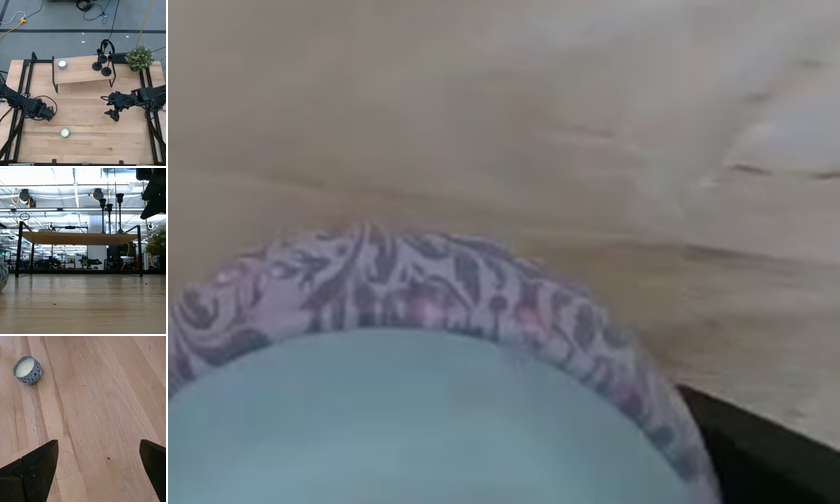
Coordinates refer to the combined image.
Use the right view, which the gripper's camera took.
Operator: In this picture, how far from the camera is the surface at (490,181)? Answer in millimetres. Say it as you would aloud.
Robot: One hundred nine millimetres.
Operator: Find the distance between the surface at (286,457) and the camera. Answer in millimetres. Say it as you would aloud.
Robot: Sixty-eight millimetres.
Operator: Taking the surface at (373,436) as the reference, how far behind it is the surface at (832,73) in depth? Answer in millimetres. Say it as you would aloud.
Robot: Forty-three millimetres.
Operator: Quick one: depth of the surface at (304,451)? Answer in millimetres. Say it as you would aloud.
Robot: Sixty-eight millimetres.
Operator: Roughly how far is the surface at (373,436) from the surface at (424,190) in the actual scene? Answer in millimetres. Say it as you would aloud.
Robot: Forty-four millimetres.
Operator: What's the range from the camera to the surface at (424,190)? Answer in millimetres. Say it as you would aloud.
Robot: One hundred eight millimetres.
